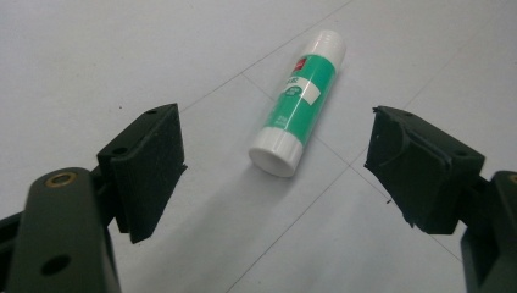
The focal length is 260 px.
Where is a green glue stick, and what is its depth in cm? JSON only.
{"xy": [278, 144], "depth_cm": 12.6}
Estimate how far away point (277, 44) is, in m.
0.194
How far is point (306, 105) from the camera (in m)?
0.138
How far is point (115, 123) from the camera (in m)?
0.155
